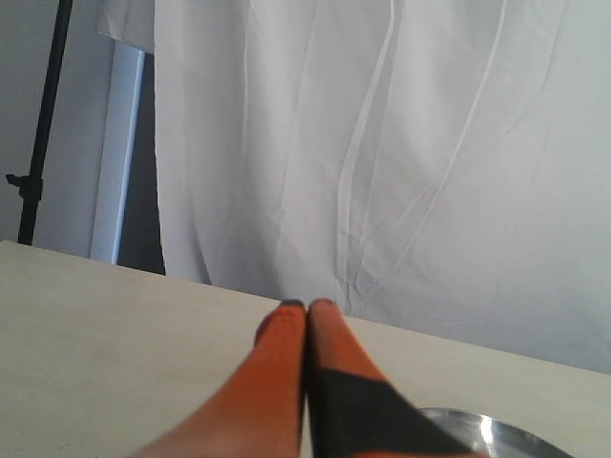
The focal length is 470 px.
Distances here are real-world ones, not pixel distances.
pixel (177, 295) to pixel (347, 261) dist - 29.2 centimetres
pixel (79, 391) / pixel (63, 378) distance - 2.6 centimetres
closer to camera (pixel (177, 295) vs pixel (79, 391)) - pixel (79, 391)
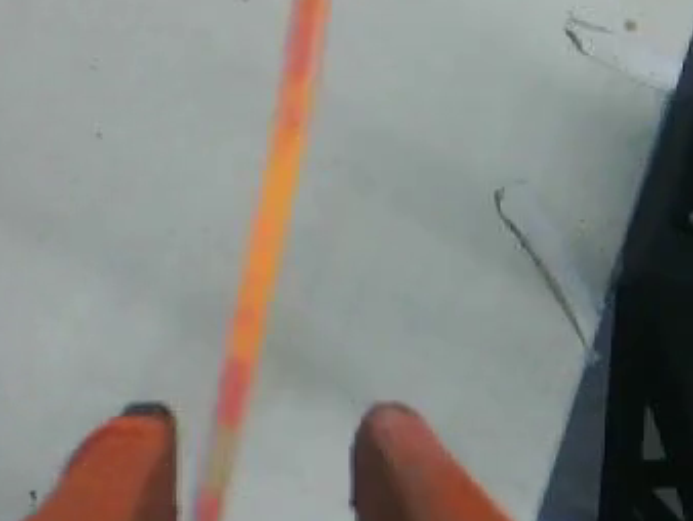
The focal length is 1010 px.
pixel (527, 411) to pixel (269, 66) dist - 17.6 centimetres
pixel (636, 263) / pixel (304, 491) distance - 16.9 centimetres
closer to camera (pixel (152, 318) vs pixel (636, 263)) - pixel (152, 318)
